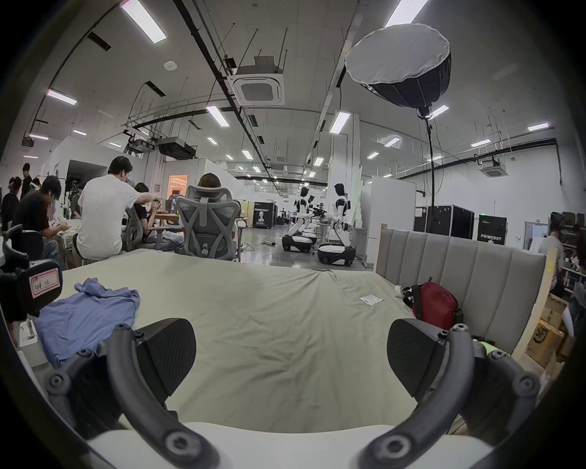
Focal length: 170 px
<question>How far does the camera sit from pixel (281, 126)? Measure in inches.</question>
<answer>252 in</answer>
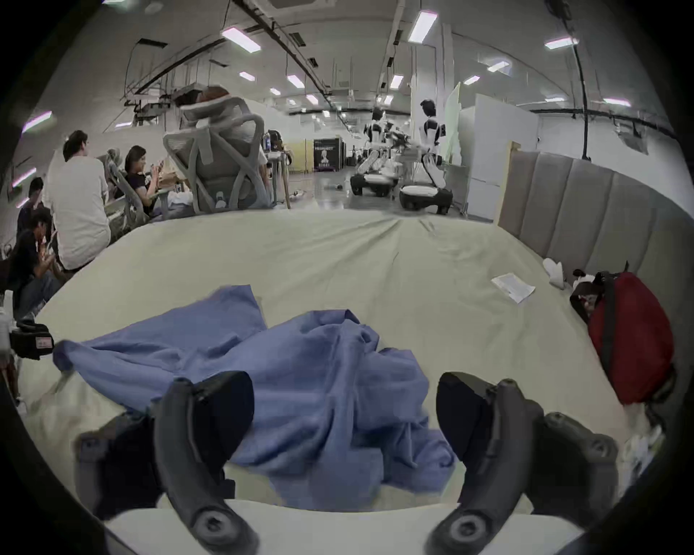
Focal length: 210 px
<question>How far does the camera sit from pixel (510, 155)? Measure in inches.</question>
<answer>22 in</answer>
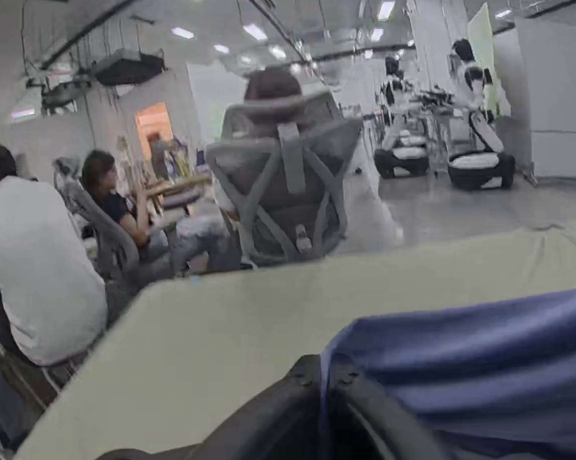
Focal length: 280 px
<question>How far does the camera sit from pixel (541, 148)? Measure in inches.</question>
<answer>82 in</answer>
